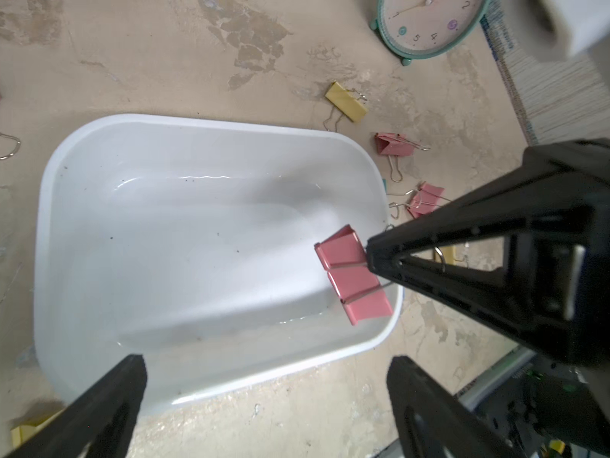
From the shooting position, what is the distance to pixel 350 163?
0.240 metres

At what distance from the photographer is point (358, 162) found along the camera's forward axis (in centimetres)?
23.5

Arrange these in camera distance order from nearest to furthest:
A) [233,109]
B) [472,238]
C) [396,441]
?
1. [472,238]
2. [233,109]
3. [396,441]

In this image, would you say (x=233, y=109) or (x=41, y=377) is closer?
(x=41, y=377)

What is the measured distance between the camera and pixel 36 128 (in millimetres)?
162

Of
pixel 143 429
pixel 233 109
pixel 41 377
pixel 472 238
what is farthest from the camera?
pixel 233 109

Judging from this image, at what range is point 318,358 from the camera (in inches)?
6.95

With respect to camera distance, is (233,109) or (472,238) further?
(233,109)

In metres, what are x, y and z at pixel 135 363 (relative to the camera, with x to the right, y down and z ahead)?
(-0.059, 0.044, 0.083)

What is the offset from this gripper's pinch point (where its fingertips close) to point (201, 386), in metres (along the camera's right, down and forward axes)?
(-0.046, 0.034, 0.044)

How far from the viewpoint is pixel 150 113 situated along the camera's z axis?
20.3 centimetres

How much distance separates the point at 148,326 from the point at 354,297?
0.148 m

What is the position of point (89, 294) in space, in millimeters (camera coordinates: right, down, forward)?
(-141, 40, 151)

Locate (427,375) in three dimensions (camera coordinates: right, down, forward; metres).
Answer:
(0.037, 0.043, 0.087)

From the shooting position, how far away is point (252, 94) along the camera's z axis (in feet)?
0.843

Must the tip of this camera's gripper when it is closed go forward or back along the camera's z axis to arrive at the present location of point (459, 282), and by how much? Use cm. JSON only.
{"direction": "forward", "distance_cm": 2.9}

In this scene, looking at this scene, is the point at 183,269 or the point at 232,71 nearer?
the point at 183,269

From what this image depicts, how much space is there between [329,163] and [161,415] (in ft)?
0.771

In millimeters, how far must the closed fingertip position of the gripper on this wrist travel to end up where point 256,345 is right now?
121

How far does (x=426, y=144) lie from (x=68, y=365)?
1.391ft

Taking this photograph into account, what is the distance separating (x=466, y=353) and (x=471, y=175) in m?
0.234

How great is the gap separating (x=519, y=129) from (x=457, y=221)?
540mm

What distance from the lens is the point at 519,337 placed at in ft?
0.395

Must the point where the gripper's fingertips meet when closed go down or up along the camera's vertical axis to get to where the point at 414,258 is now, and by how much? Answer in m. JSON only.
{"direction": "up", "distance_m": 0.035}

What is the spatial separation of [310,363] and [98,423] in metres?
0.128

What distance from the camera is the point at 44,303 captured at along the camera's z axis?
4.16 inches

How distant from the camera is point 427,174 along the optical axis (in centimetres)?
36.8
